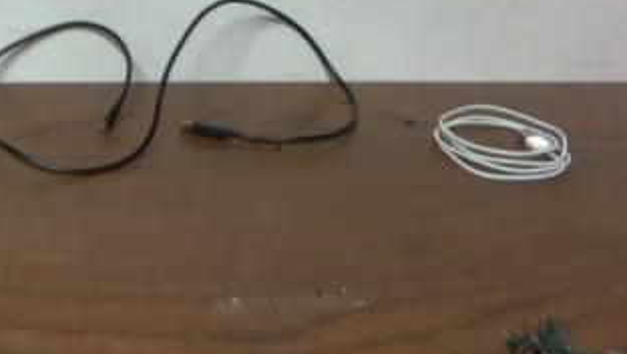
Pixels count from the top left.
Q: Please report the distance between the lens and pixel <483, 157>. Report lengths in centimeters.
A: 52.5 cm from the camera.
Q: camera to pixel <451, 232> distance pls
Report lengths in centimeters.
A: Its depth is about 44.1 cm.
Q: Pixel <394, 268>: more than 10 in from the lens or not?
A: yes
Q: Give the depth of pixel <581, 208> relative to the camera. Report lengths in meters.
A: Maybe 0.481 m.
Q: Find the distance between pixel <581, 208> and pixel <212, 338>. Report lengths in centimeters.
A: About 27.8 cm.
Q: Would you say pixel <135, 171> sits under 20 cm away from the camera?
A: no
